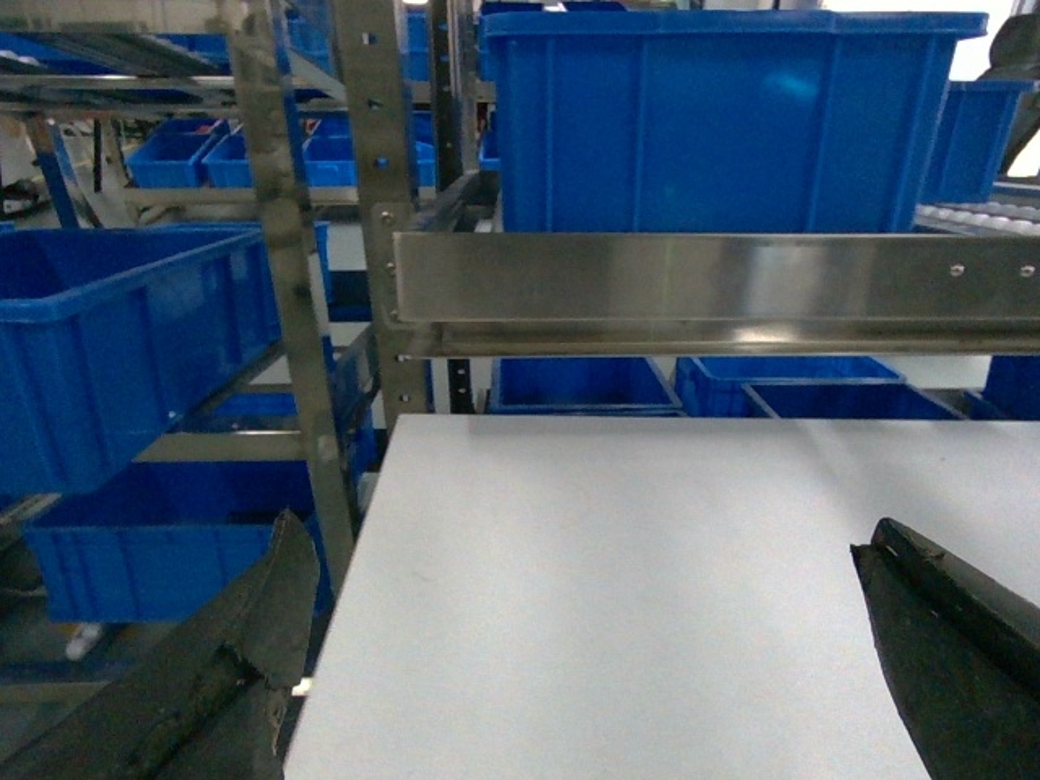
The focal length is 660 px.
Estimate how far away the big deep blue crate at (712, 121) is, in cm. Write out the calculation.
Real span ≈ 33.0 cm
Edge pixels: (498, 121), (936, 121)
Span in pixels = 936 - 498 = 438 px
Depth = focal length × real span / span in pixels = 660 × 33.0 / 438 = 49.7 cm
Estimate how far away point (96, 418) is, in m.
0.570
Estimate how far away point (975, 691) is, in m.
0.075
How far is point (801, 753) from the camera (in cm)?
33.4
